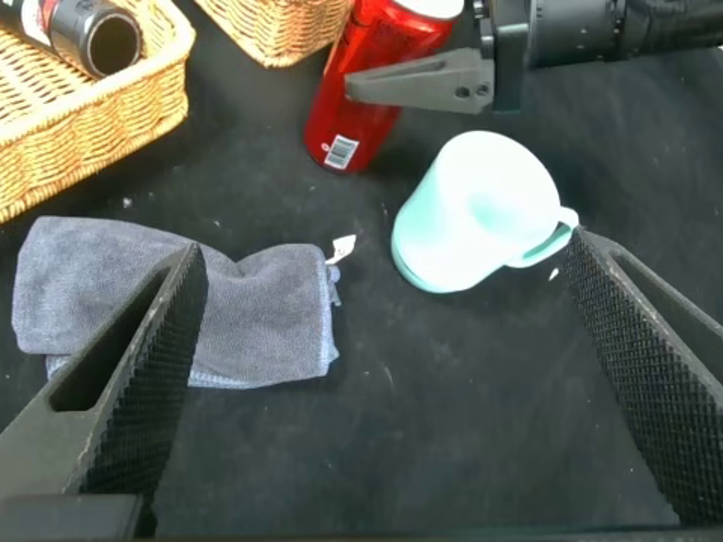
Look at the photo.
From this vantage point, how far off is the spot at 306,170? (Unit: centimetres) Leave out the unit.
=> 35.3
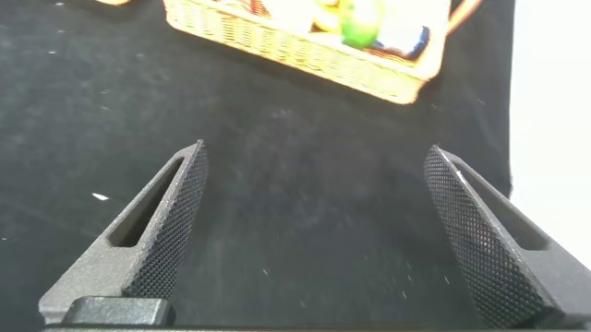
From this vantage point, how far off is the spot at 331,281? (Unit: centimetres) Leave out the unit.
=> 33.5
